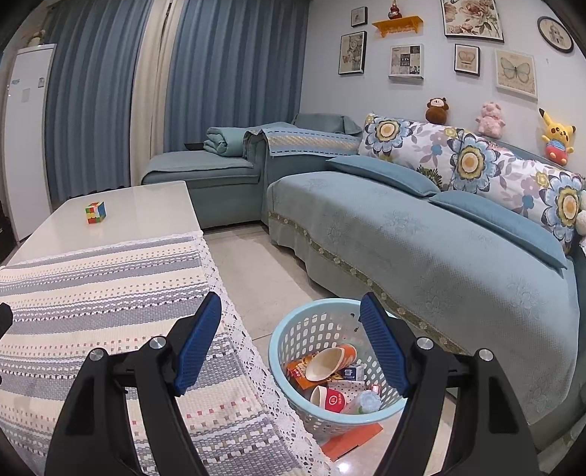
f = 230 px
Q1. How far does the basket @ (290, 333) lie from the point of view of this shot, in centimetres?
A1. Roughly 41.8 cm from the viewpoint.

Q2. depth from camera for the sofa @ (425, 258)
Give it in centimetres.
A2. Close to 56.1 cm.

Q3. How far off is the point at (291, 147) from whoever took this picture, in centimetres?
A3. The camera is 120.5 cm from the point at (291, 147).

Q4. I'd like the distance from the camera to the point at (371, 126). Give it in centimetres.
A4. 130.6 cm or so.

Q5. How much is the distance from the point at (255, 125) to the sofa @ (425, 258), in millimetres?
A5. That's roughly 2231 mm.

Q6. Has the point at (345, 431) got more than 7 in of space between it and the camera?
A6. yes

